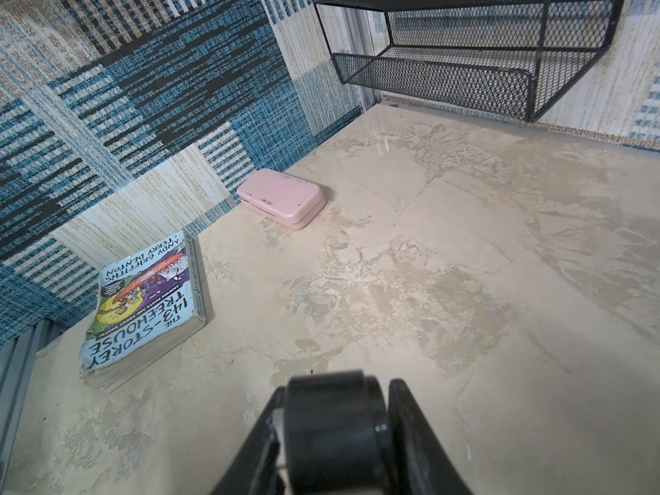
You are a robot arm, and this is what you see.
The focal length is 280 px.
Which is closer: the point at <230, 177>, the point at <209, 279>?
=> point at <209, 279>
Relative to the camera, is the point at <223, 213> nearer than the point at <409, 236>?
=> no
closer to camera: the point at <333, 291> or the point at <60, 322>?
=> point at <333, 291>
